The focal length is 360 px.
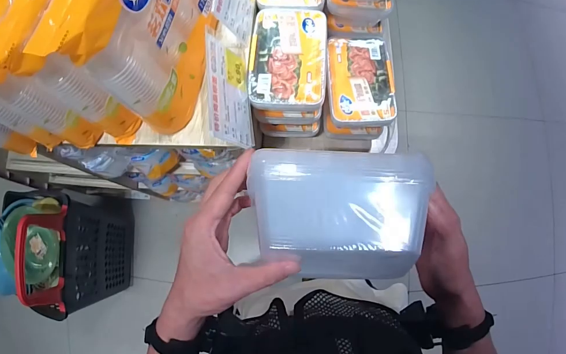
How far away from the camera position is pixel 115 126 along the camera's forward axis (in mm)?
473

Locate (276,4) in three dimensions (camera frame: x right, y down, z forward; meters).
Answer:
(-0.014, -0.282, 0.539)

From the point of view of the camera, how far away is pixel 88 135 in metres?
0.473

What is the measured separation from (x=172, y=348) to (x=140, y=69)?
30.3 centimetres

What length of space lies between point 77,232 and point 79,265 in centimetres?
9.9

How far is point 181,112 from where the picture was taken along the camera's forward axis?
48.6cm

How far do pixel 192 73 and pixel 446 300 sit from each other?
0.435 metres

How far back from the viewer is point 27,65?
0.942ft

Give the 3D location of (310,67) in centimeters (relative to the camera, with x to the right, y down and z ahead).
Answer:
(4.1, -16.5, 51.9)

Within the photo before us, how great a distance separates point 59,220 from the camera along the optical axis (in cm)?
82.0

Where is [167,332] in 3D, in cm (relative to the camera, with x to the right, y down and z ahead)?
(-11.4, 15.2, 31.0)

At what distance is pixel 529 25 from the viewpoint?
5.470 ft

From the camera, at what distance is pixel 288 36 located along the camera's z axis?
525 mm

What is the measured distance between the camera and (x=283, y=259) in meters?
0.313

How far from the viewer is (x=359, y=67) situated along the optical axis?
0.594 m

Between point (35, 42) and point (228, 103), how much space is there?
260mm
